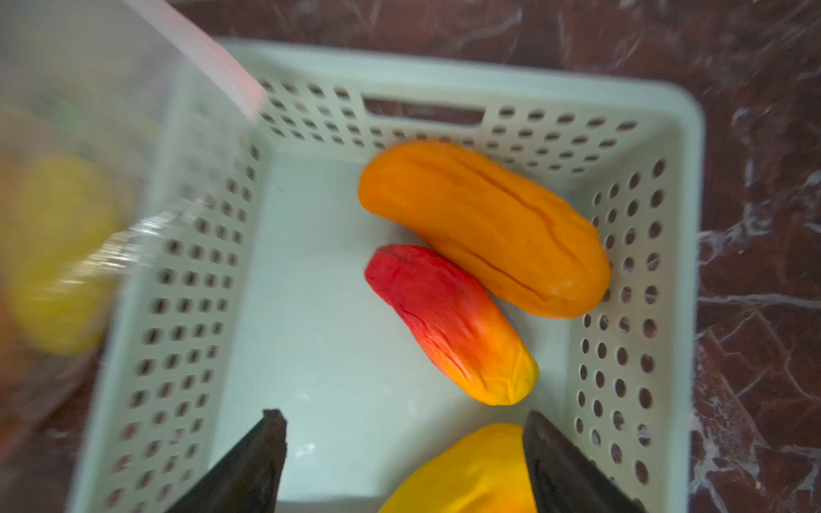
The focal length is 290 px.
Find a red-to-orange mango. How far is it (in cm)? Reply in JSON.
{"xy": [448, 324], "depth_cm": 16.3}
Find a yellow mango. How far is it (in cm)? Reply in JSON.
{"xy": [475, 470], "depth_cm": 15.2}
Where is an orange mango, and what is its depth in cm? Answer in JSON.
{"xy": [484, 227], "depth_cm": 15.5}
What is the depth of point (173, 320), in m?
0.157
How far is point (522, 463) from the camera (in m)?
0.150
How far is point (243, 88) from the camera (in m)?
0.131
